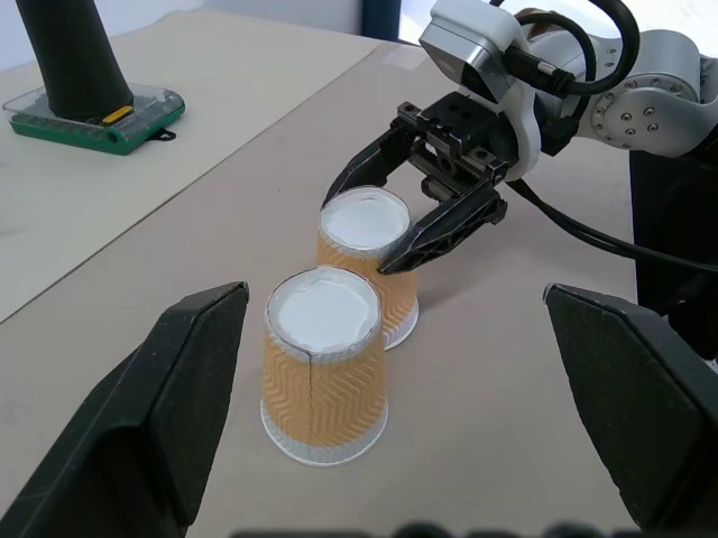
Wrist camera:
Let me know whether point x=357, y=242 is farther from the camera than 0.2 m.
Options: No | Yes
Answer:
Yes
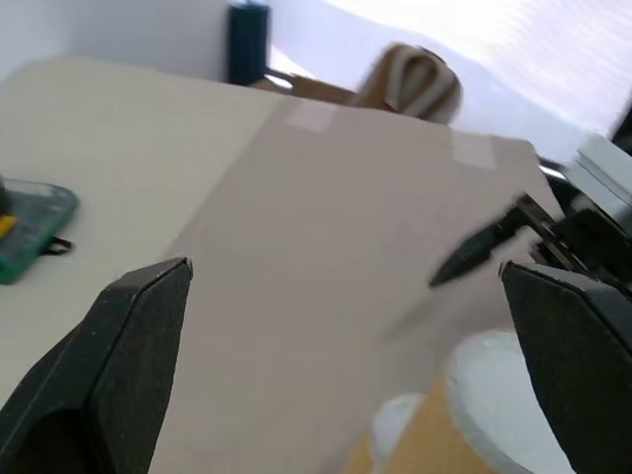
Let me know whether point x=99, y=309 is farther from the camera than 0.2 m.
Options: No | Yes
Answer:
No
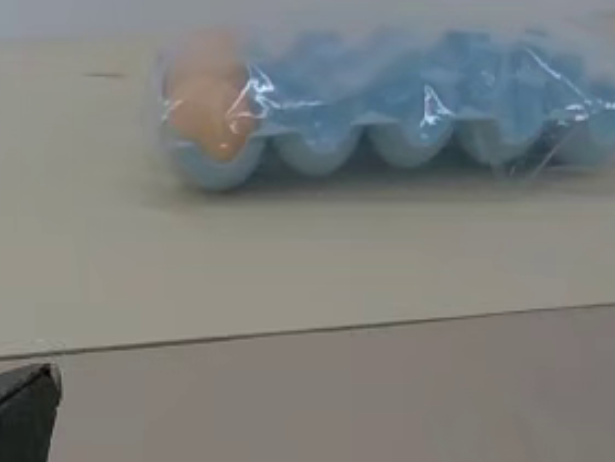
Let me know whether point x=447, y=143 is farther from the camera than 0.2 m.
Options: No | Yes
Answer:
Yes
